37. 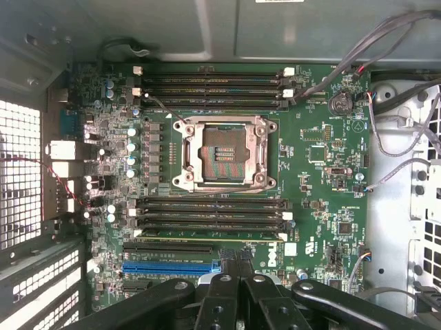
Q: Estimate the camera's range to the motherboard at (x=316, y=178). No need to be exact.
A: ~27 centimetres
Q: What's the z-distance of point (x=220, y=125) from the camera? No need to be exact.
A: ~27 centimetres
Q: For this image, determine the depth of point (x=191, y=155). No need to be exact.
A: ~27 centimetres
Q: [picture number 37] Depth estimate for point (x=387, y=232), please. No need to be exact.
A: ~29 centimetres
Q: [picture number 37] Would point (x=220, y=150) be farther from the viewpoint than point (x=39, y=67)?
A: yes
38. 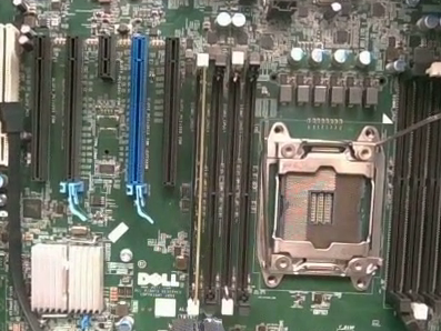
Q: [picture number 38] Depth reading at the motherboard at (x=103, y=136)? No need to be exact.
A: ~27 centimetres
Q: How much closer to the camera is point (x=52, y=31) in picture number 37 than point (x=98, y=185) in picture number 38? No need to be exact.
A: 6 centimetres
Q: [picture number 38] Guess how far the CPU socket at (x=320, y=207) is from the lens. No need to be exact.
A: ~28 centimetres
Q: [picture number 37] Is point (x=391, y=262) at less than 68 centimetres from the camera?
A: yes
